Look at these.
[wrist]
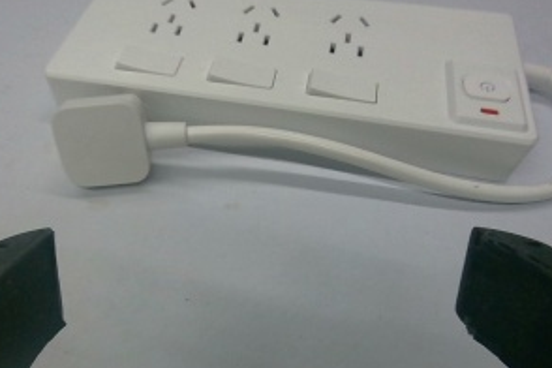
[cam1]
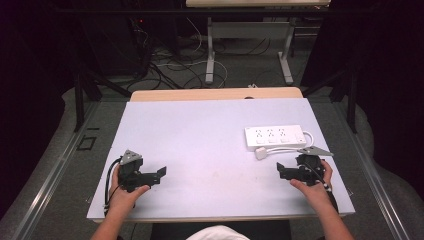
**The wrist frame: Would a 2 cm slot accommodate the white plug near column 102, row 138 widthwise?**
Nope.

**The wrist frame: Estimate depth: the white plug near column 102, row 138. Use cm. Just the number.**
16.4

